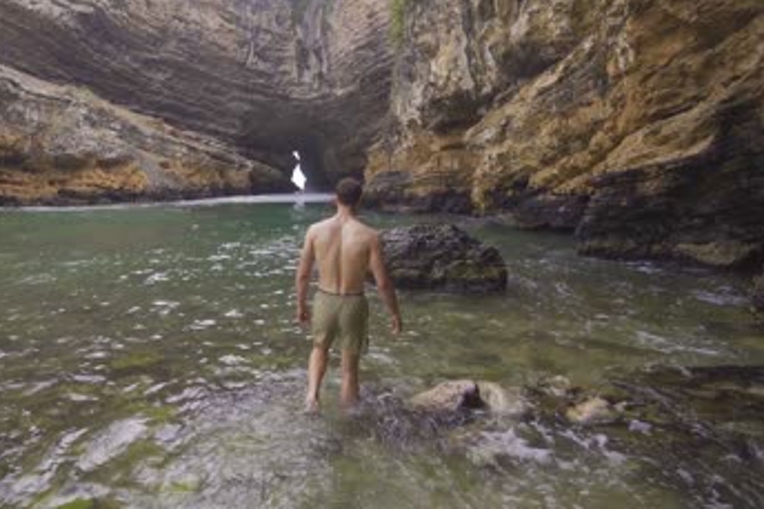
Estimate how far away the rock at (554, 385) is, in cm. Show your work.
Opposite edges: (537, 385), (575, 388)
Physical span ~ 28.3 cm
Span in pixels = sqrt((575 - 537)**2 + (388 - 385)**2) = 38 px
Focal length ~ 520 px
Depth = focal length * physical span / span in pixels = 520 * 28.3 / 38 = 387.3 cm
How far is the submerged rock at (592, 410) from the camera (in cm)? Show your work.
Opposite edges: (565, 415), (618, 411)
Physical span ~ 34.3 cm
Span in pixels = sqrt((618 - 565)**2 + (415 - 411)**2) = 53 px
Depth = focal length * physical span / span in pixels = 520 * 34.3 / 53 = 336.5 cm
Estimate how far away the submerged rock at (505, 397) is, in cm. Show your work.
Opposite edges: (477, 385), (529, 409)
Physical span ~ 39.1 cm
Span in pixels = sqrt((529 - 477)**2 + (409 - 385)**2) = 57 px
Depth = focal length * physical span / span in pixels = 520 * 39.1 / 57 = 356.7 cm
